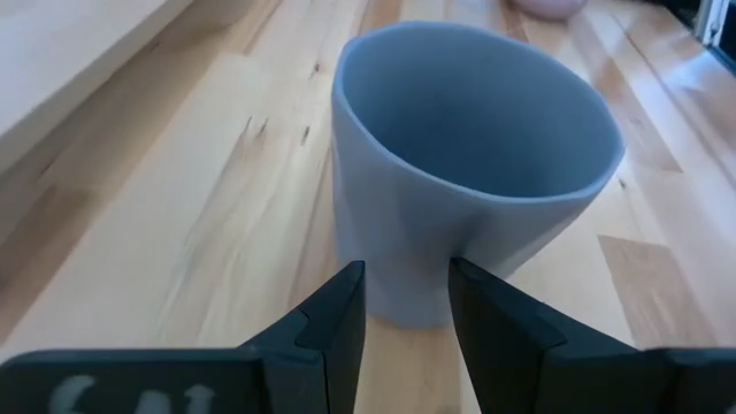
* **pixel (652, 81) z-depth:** 36.1 cm
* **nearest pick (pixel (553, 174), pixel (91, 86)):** Pixel (553, 174)
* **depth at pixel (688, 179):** 26.6 cm
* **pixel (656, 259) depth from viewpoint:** 21.3 cm
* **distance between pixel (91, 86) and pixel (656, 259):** 31.4 cm
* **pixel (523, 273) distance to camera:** 19.3 cm
